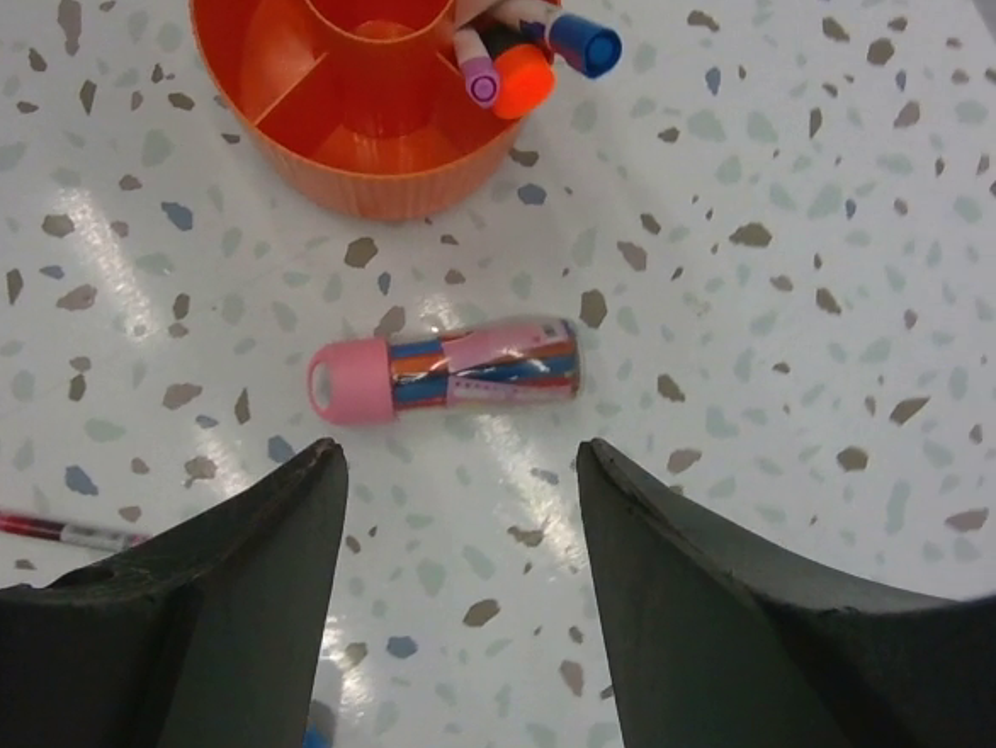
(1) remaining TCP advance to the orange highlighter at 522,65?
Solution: 17.4cm
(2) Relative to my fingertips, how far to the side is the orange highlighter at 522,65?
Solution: Right by 2.3cm
